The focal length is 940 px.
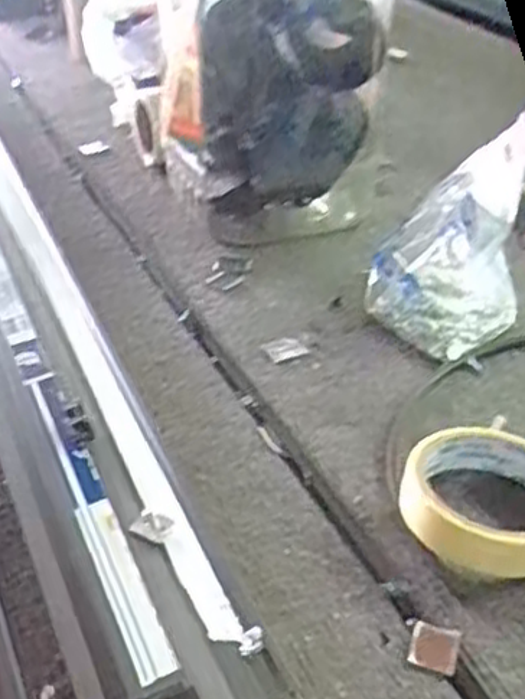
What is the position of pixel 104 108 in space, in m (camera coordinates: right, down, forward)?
(-0.172, -0.261, 1.019)

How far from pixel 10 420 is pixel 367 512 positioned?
222mm

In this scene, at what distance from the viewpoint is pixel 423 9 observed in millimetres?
1158

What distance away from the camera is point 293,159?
2.454ft

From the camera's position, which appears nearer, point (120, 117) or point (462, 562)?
point (462, 562)

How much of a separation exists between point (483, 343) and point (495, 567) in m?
0.21

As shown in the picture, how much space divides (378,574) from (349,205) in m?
0.39

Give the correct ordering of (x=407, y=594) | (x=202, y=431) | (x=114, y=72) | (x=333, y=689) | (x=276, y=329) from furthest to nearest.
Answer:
(x=114, y=72) > (x=276, y=329) > (x=202, y=431) > (x=407, y=594) > (x=333, y=689)

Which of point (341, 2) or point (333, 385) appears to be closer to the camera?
point (333, 385)

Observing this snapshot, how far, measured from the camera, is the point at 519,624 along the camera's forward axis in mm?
449

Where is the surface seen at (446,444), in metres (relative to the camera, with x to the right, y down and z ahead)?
(0.104, 0.054, 0.534)

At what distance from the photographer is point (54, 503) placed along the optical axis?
19.76 inches

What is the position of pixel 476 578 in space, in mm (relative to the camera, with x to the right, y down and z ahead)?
(107, 115, 471)

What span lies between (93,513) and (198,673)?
0.12m

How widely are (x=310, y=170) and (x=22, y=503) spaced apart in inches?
14.72

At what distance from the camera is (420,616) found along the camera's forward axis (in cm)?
45.5

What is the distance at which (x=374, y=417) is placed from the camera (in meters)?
0.58

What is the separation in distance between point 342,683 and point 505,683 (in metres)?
0.07

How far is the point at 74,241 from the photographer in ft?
2.63

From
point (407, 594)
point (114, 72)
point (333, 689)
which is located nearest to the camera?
point (333, 689)

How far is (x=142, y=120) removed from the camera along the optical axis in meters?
0.91

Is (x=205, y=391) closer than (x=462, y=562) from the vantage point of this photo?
No

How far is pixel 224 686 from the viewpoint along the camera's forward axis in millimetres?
399
